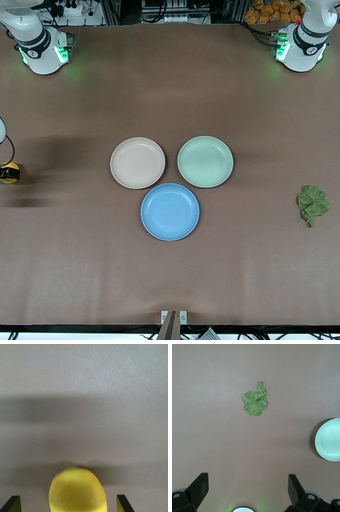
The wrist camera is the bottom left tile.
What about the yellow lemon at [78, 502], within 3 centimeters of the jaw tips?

yep

